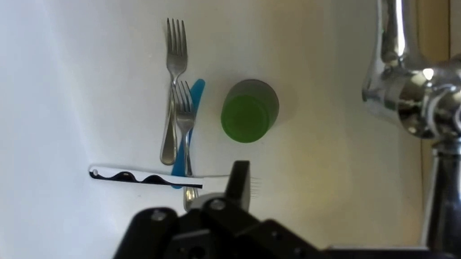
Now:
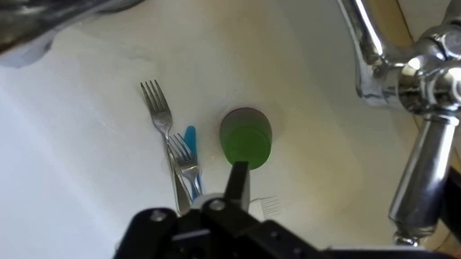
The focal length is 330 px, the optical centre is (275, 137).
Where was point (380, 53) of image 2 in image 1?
[400, 54]
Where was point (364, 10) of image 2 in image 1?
[400, 3]
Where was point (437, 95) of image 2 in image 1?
[438, 117]
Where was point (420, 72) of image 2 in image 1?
[429, 83]
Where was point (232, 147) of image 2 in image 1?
[230, 115]
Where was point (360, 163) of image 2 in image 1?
[353, 179]
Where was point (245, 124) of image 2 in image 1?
[251, 95]
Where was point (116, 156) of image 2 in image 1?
[120, 81]
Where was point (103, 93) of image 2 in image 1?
[129, 15]
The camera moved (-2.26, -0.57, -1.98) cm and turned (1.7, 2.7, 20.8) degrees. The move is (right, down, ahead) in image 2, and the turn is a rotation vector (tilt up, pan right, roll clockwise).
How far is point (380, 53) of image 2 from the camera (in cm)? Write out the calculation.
Match in image 1: (400, 54)
Lens distortion: small
With the camera's turn undone = (400, 54) rotated by (-1.7, -2.7, -20.8) degrees = (347, 30)
Disparity in x = 347 - 380 = -33 px
Pixels from centre = 347 - 275 = 72 px
Depth = (focal length × move right - pixels from centre × move ahead) / disparity = (330 × (-2.26) - 72 × (-1.98)) / (-33) = (-745.8 - (-142.56)) / (-33) = -603.24 / (-33) = 18.3 cm
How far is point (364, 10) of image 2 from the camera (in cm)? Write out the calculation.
Match in image 1: (400, 3)
Lens distortion: small
With the camera's turn undone = (400, 3) rotated by (-1.7, -2.7, -20.8) degrees = (329, -16)
Disparity in x = 329 - 364 = -35 px
Pixels from centre = 329 - 275 = 54 px
Depth = (focal length × move right - pixels from centre × move ahead) / disparity = (330 × (-2.26) - 54 × (-1.98)) / (-35) = (-745.8 - (-106.92)) / (-35) = -638.88 / (-35) = 18.3 cm
